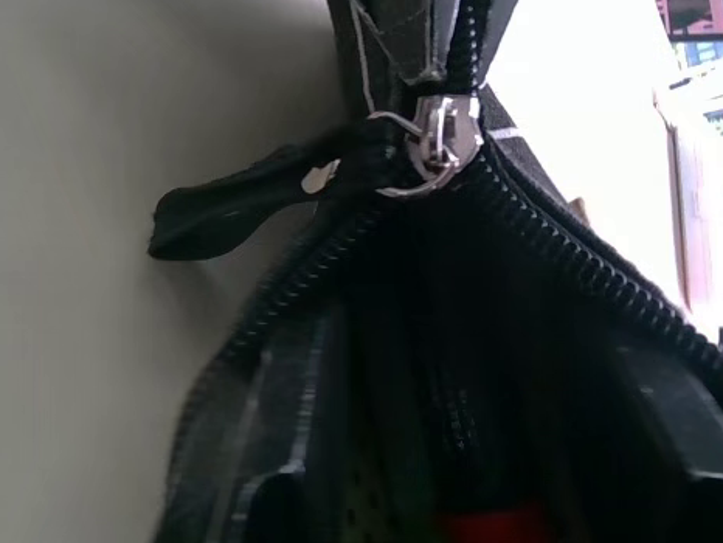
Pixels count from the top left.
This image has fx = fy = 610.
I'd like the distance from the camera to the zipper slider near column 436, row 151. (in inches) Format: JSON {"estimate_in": 2.8}
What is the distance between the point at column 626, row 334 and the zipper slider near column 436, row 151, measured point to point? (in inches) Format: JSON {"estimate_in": 1.2}
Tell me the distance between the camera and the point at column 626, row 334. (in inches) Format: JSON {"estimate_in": 2.6}
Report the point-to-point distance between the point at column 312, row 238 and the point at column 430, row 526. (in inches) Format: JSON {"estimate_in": 1.6}
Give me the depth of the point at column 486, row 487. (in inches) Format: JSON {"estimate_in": 3.3}
